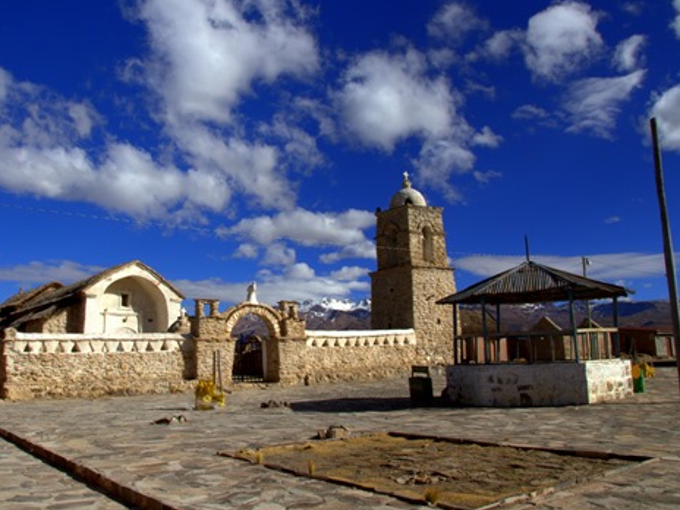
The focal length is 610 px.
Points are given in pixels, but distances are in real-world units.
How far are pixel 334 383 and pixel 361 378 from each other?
1959 millimetres

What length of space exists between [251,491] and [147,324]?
2475 cm

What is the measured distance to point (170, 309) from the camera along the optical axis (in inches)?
1138

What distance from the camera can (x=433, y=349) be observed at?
3165cm

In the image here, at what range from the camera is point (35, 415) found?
1403 centimetres

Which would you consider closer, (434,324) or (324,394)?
(324,394)

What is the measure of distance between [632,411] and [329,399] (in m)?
8.37

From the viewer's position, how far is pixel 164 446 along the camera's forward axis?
28.8ft

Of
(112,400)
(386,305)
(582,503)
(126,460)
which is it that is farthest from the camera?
(386,305)

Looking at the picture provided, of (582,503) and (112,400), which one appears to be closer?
(582,503)

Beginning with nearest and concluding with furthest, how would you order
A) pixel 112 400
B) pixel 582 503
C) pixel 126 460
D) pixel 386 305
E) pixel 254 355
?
pixel 582 503, pixel 126 460, pixel 112 400, pixel 254 355, pixel 386 305

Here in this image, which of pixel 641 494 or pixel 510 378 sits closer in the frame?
pixel 641 494

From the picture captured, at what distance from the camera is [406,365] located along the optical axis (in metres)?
30.0

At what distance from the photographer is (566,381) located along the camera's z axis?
14.1m

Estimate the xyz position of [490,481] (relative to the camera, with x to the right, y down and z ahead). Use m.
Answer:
(1.45, 2.21, 6.10)

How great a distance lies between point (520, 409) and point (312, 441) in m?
6.33

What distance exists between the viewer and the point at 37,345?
19.1m

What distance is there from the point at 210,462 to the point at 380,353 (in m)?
21.8

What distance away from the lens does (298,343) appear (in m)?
25.5

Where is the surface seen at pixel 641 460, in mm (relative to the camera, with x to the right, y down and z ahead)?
(3298, 2266, 7012)

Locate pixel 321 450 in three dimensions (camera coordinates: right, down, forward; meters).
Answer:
(-0.26, 2.64, 8.25)

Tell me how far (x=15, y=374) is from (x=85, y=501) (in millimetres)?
15150

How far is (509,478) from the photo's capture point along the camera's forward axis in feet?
20.3
